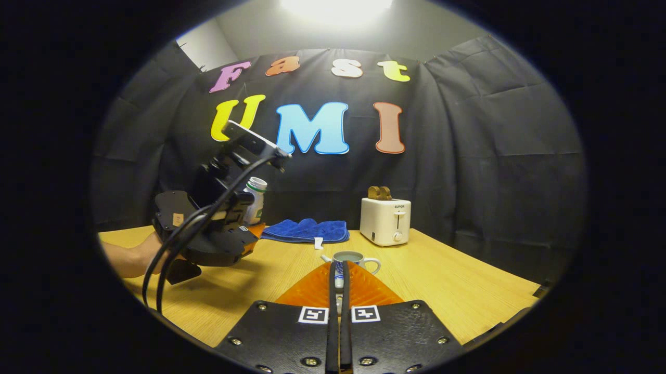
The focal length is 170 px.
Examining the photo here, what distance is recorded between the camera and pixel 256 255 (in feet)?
1.284

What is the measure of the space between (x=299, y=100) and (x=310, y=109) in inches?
3.98

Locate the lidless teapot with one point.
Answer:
[349,259]

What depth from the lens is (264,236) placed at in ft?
1.835

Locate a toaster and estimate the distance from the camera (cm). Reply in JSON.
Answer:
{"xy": [385, 221], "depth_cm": 49.5}

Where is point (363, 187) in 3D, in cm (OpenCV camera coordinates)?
(13.6, -1.8, 75.2)

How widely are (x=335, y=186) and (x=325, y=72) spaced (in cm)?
80.5

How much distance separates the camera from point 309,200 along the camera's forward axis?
740 millimetres

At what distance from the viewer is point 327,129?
2.414 feet

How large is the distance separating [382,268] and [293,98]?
0.935 metres

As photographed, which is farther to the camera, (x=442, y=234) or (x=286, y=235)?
(x=442, y=234)

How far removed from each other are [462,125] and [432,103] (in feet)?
0.880

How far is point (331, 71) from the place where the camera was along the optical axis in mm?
777

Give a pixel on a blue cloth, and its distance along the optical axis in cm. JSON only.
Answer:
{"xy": [306, 230], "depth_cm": 54.9}

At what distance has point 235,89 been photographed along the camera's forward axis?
0.730 m

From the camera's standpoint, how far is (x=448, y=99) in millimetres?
626

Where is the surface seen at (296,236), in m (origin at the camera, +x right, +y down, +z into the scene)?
(-0.127, 0.173, 0.534)

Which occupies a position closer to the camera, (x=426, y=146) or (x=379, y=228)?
(x=379, y=228)

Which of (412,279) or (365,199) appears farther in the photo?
(365,199)

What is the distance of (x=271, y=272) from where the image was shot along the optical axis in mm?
309
